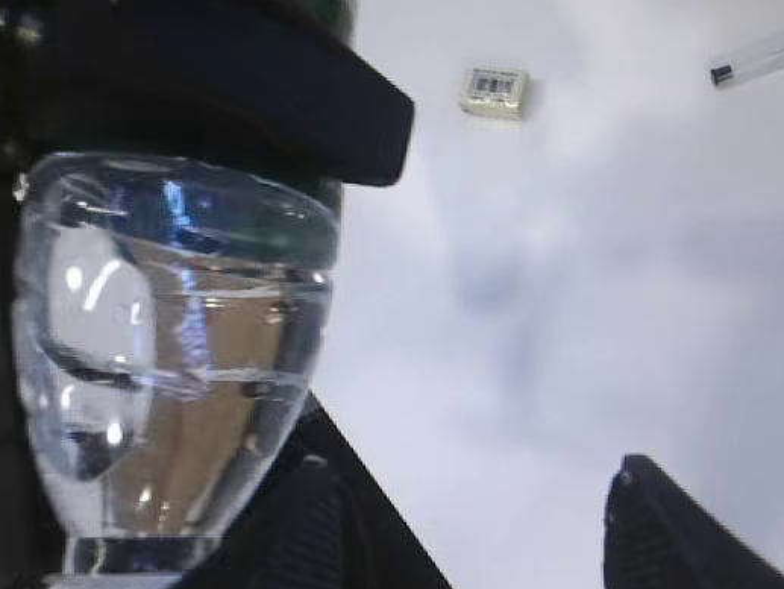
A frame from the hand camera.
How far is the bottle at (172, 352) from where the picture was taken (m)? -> 0.130 meters
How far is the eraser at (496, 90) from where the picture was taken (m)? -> 0.380 meters
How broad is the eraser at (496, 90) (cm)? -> 2.5 centimeters
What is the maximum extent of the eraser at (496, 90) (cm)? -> 3.5 centimeters
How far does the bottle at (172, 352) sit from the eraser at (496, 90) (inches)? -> 11.3 inches
